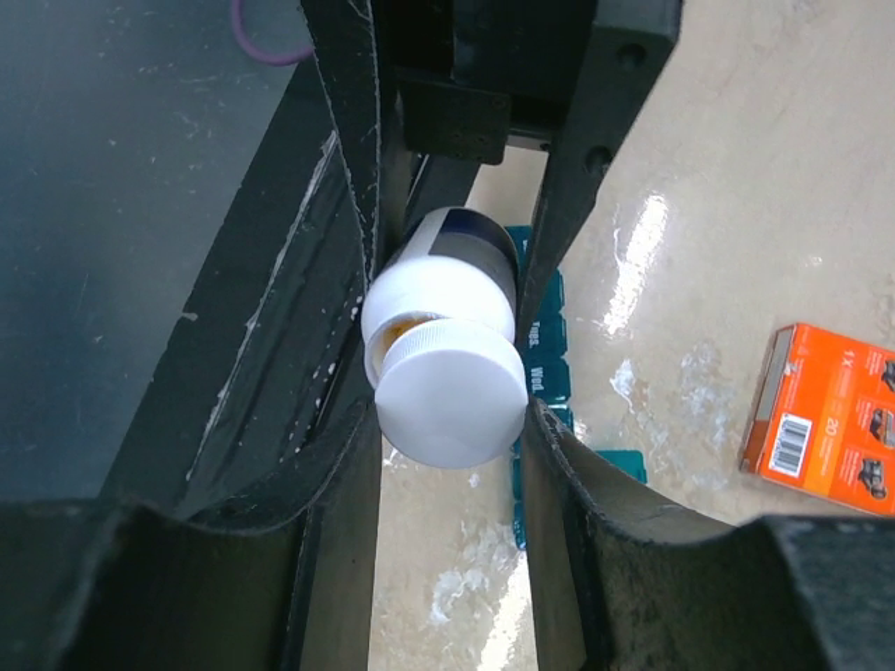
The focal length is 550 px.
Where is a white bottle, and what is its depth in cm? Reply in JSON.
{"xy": [445, 373], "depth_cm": 12.9}
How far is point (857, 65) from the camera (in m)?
0.386
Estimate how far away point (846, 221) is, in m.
0.370
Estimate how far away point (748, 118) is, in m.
0.383
